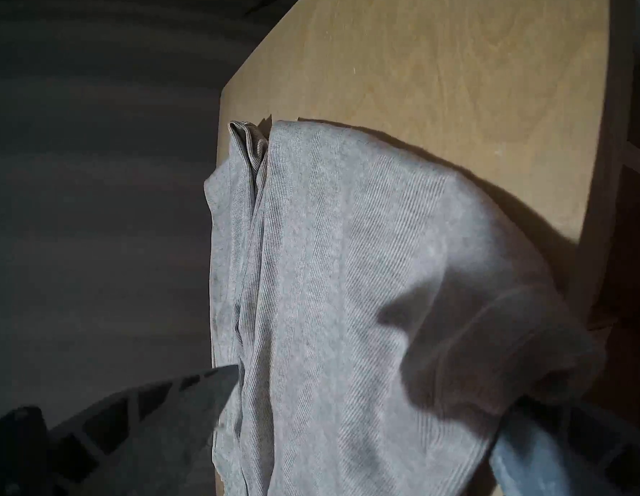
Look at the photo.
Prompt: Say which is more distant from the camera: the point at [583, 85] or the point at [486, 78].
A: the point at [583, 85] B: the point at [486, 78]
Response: B: the point at [486, 78]

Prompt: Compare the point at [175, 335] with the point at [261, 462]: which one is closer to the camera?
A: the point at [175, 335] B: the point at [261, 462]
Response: B: the point at [261, 462]

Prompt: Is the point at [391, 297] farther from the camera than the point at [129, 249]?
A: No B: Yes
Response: A: No

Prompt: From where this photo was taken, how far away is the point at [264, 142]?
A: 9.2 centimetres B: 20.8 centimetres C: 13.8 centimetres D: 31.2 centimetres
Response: D: 31.2 centimetres

